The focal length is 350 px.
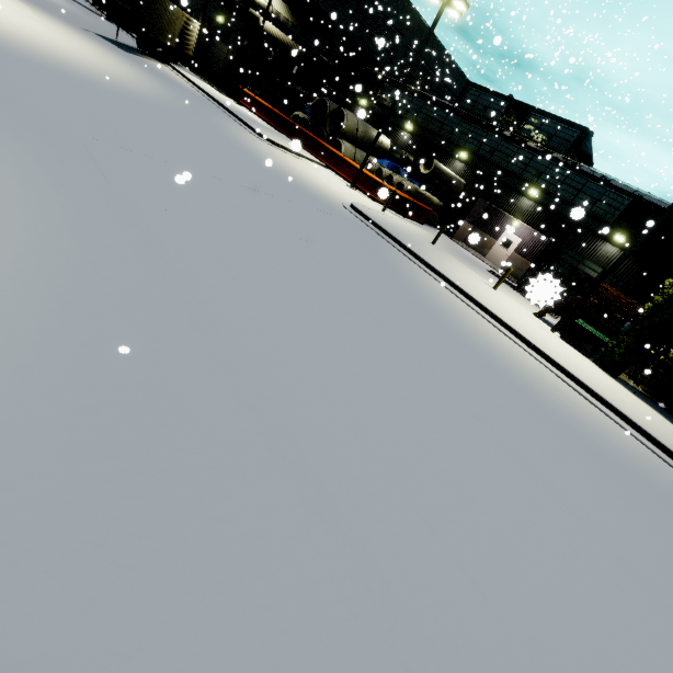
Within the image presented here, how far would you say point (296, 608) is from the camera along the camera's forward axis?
244 cm

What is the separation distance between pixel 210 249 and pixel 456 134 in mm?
27340

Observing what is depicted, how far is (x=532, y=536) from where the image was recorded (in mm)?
4213

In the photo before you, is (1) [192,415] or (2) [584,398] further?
(2) [584,398]

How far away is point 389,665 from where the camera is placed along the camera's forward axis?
244cm

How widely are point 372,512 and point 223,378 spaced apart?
80.7 inches

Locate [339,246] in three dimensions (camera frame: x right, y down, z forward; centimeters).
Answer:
(9, -268, 1036)

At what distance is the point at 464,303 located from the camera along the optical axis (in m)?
12.4

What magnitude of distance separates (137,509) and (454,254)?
20.8 m

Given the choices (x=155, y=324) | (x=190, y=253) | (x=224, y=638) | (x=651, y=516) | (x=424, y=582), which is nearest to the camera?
(x=224, y=638)

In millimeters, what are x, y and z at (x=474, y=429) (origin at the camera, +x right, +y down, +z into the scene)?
(2207, 1482, 5596)

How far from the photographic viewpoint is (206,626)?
84.6 inches

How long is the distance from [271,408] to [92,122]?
909 cm

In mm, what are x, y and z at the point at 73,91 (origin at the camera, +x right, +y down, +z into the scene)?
(-7210, -6737, 9714)

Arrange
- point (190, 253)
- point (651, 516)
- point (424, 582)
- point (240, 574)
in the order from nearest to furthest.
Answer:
point (240, 574)
point (424, 582)
point (190, 253)
point (651, 516)

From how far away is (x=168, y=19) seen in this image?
974 inches

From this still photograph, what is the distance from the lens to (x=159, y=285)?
4.61 meters

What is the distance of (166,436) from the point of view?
2.98 m

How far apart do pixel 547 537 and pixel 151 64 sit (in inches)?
1249

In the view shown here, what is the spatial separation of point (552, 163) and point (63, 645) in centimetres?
2894

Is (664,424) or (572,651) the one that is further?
(664,424)

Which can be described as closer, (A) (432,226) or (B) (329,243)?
(B) (329,243)

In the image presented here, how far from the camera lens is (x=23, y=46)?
430 inches
